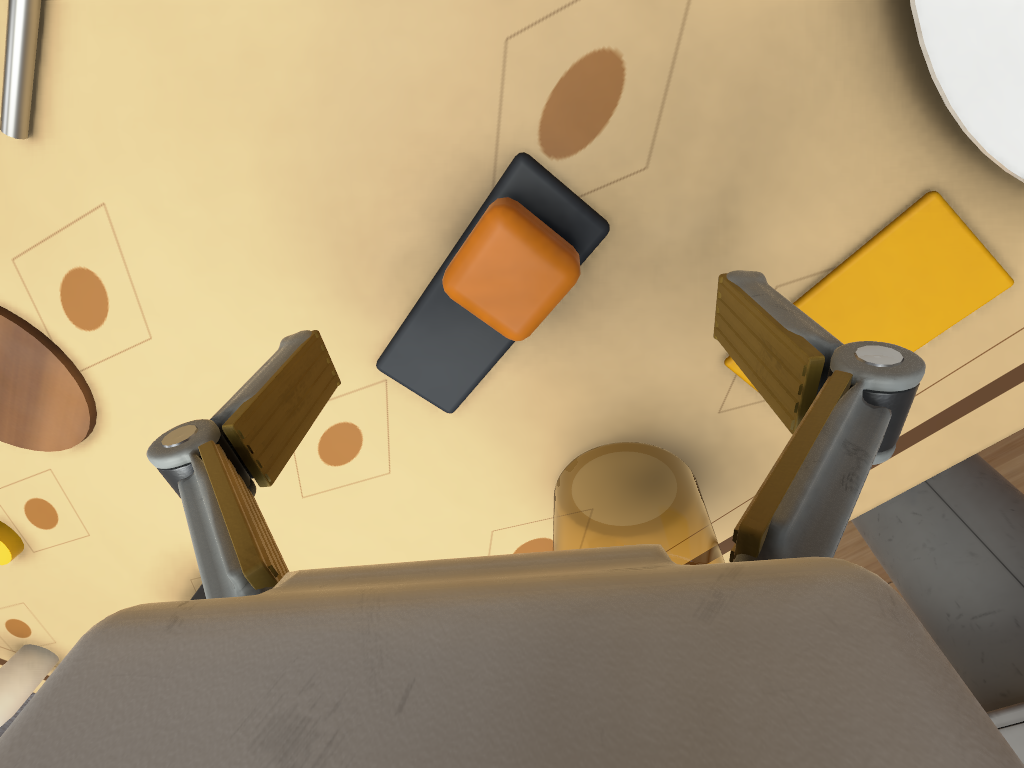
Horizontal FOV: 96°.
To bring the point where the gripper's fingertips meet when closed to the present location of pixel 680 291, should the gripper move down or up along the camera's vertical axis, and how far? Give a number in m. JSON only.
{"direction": "up", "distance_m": 0.023}

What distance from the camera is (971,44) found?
5.56 inches

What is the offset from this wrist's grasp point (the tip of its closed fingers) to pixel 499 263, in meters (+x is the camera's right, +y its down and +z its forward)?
(-0.006, -0.027, 0.004)

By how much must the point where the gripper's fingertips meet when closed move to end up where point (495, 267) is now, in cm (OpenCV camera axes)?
(-0.7, -2.5, 0.5)

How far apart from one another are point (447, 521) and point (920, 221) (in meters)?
0.287

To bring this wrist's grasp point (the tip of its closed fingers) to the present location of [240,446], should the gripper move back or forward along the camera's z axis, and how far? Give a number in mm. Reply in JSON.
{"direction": "back", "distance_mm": 43}

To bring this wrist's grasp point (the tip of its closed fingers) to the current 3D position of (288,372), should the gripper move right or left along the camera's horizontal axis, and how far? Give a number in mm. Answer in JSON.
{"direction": "left", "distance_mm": 74}

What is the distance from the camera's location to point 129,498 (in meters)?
0.325

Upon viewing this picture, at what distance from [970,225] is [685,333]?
11.4 cm

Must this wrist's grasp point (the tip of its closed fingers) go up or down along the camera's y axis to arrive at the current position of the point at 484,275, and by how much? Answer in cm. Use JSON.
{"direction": "up", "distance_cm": 2.3}

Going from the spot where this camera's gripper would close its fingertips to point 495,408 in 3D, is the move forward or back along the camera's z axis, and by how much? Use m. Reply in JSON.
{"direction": "forward", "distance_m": 0.082}

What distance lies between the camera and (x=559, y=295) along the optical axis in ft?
0.597

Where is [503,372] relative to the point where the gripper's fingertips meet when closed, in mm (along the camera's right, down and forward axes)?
(-5, 14, 69)

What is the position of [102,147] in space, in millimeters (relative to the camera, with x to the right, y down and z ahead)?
(-177, -102, 198)

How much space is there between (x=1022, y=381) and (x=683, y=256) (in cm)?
17.6

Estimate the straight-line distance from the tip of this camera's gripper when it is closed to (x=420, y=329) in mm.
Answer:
71

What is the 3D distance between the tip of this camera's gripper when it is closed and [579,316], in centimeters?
5.9

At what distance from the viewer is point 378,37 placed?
0.168 meters

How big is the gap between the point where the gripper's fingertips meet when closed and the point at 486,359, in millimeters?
62

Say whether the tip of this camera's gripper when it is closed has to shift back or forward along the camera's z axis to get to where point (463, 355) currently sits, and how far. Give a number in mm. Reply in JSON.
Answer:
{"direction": "forward", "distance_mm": 60}
